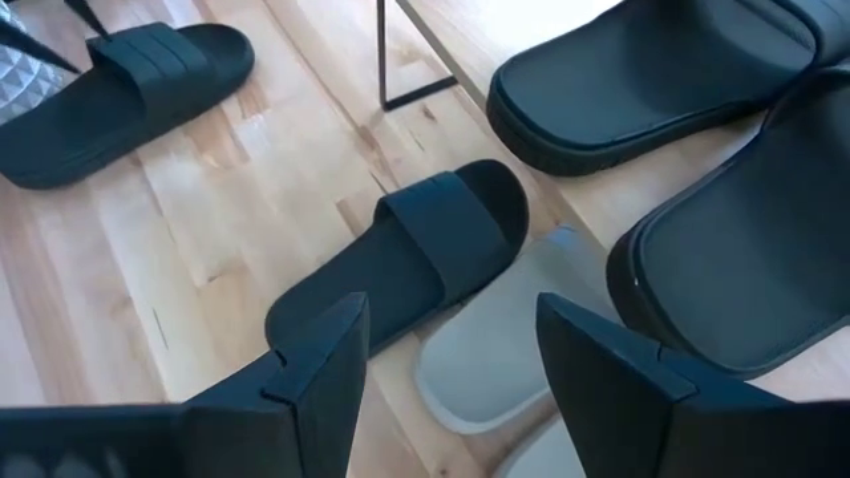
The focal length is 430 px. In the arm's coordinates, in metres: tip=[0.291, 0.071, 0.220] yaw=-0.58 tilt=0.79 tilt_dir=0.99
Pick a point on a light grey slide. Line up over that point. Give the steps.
Light grey slide: at (510, 352)
Going straight down, the gripper lands at: (439, 394)
Offset right in the image: about 0.055 m
Offset up in the image: about 0.030 m
Image right, in the arm's axes = (cos(yaw), sin(yaw)) = (cos(-0.58), sin(-0.58)) = (0.836, -0.548)
Image up, in the arm's axes = (-sin(yaw), cos(yaw)) = (0.548, 0.836)
Move = offset right * image right + offset up * image up = 0.055 * (0.836, -0.548) + 0.030 * (0.548, 0.836) = (0.062, -0.005) m
New position = tip + move = (0.291, 0.071) + (0.062, -0.005) = (0.353, 0.066) m
Distance to move = sqrt(0.062^2 + (-0.005)^2) = 0.062 m
Lined up before the move (within 0.02 m)? 0.062 >= 0.02, so no
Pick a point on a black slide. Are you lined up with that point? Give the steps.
Black slide: at (400, 266)
Going straight down, the gripper lands at: (439, 394)
Offset right in the image: about -0.028 m
Offset up in the image: about 0.089 m
Image right, in the arm's axes = (cos(yaw), sin(yaw)) = (cos(-0.58), sin(-0.58)) = (0.836, -0.548)
Image up, in the arm's axes = (-sin(yaw), cos(yaw)) = (0.548, 0.836)
Move = offset right * image right + offset up * image up = -0.028 * (0.836, -0.548) + 0.089 * (0.548, 0.836) = (0.025, 0.090) m
New position = tip + move = (0.291, 0.071) + (0.025, 0.090) = (0.316, 0.161) m
Distance to move = sqrt(0.025^2 + 0.090^2) = 0.093 m
Lined up (within 0.02 m)? 0.093 >= 0.02, so no
